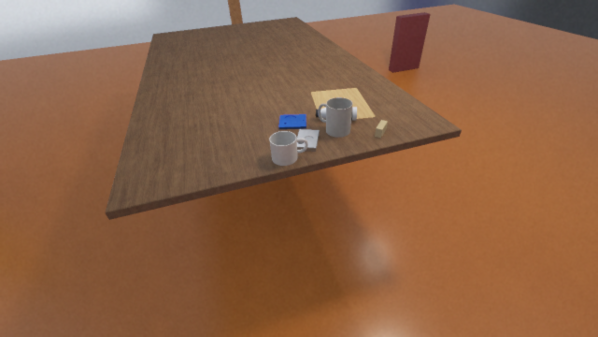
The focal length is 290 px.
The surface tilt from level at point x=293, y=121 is 3°.
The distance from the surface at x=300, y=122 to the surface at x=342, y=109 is 156 mm.
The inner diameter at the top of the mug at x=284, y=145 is 77 mm.
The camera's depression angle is 39°.
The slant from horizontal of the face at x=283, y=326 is 0°.
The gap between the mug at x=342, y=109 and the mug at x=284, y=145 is 130 mm.
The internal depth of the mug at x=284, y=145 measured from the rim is 65 mm.
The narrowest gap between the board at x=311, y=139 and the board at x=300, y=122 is 27 mm.
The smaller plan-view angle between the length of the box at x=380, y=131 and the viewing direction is 31°.
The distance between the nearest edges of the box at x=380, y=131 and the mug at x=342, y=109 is 84 mm.
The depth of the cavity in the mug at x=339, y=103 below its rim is 98 mm.
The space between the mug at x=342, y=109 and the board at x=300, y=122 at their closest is 52 mm.
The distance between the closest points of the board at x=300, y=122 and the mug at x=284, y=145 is 127 mm.
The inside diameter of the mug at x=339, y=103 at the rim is 82 mm.
